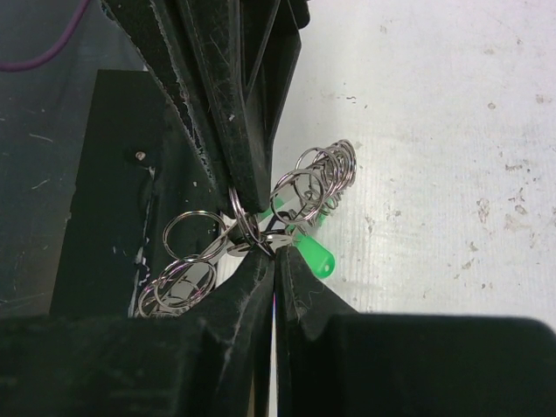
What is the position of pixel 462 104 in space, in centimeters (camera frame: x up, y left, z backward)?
(9.7, -17.2, -35.0)

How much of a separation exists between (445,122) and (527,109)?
79 mm

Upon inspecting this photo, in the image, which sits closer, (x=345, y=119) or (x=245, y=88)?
(x=245, y=88)

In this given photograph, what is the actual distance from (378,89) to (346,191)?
0.10 metres

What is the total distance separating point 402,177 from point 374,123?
0.186 ft

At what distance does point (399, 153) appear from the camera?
13.41 inches

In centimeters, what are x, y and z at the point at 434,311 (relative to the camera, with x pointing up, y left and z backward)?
(-8.4, -12.8, -30.8)

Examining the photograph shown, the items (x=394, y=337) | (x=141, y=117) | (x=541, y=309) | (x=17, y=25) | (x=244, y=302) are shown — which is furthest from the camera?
(x=17, y=25)

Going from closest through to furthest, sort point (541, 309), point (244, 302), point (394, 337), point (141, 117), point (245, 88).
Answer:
point (394, 337)
point (244, 302)
point (245, 88)
point (541, 309)
point (141, 117)

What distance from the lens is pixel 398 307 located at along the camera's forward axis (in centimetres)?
31.0

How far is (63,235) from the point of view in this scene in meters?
0.33

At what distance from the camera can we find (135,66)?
14.65 inches

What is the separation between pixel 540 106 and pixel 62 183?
0.45 meters

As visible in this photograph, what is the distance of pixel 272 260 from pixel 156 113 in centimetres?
27.1

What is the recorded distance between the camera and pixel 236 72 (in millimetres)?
108

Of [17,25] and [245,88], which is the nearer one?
[245,88]

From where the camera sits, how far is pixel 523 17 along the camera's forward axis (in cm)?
37.0

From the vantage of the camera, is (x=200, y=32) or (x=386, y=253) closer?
(x=200, y=32)

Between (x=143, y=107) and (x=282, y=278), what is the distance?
0.30 meters

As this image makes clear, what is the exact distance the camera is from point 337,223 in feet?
1.08

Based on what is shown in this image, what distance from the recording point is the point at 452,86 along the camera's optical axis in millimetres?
354

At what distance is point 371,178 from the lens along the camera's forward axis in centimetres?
33.6

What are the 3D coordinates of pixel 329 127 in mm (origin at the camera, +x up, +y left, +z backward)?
(75, -47, -349)
